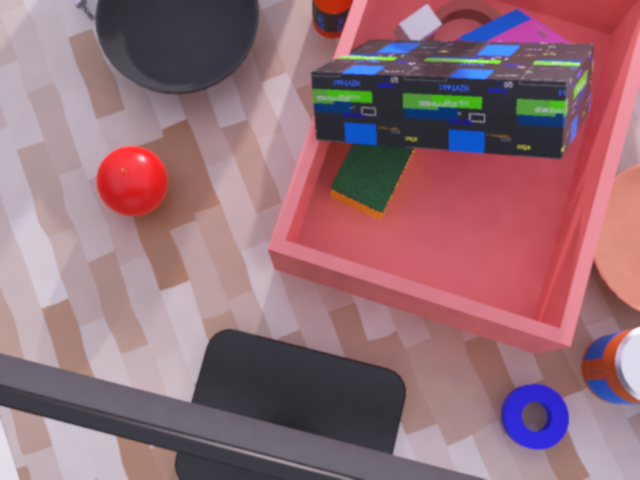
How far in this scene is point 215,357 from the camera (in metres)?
0.857

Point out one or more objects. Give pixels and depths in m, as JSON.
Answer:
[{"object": "sponge", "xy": [370, 177], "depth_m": 0.862}]

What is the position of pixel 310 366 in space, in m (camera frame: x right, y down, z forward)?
(-0.010, 0.135, 0.855)

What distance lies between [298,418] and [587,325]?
0.331m

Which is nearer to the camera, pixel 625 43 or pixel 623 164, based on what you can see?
pixel 625 43

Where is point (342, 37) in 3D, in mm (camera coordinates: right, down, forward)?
(23, -205, 812)

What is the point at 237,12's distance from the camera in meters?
0.925

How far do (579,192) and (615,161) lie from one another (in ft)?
0.224

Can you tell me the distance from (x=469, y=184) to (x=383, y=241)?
0.118 metres

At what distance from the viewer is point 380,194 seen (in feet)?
2.817

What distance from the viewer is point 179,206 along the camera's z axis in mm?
900

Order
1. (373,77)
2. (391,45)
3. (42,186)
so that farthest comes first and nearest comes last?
(42,186)
(391,45)
(373,77)

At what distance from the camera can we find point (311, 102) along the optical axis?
3.034ft

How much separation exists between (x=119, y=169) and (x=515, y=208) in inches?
17.12

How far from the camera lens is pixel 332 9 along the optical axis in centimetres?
87.1

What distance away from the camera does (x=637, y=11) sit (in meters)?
0.848

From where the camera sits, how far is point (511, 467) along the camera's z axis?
33.27 inches

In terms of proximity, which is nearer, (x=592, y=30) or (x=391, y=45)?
(x=391, y=45)
